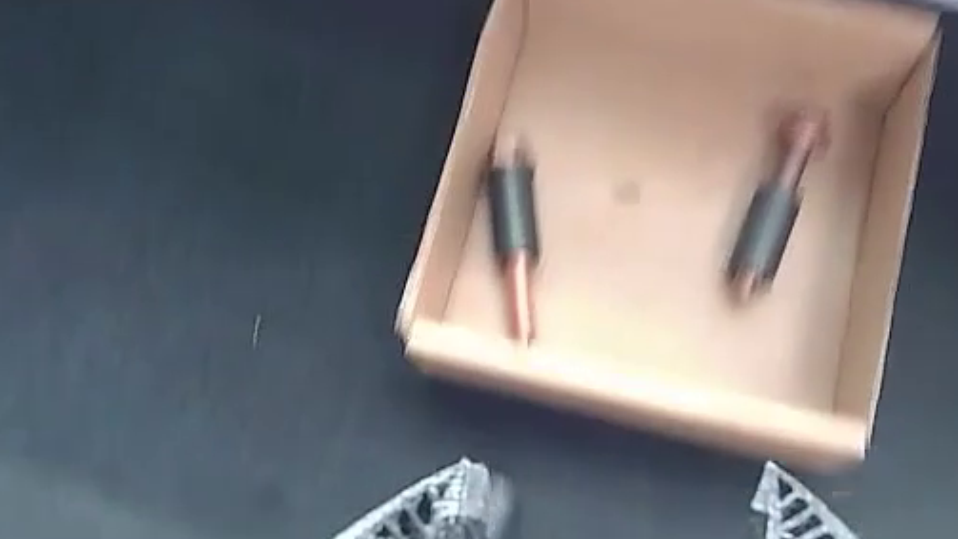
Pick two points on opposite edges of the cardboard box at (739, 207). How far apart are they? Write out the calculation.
Actual size ≈ 16.3 cm
Opposite edges: (454, 136), (901, 248)
Apparent size = √((901 − 454)² + (248 − 136)²) = 461 px
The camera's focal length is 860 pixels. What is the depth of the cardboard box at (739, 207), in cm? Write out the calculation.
Distance = focal length × actual size ÷ apparent size = 860 × 16.3 ÷ 461 = 30.4 cm
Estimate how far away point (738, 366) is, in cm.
32.8
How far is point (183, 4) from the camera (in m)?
0.374
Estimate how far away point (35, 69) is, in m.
0.367
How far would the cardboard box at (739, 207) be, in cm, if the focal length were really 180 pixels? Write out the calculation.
Distance = focal length × actual size ÷ apparent size = 180 × 16.3 ÷ 461 = 6.4 cm
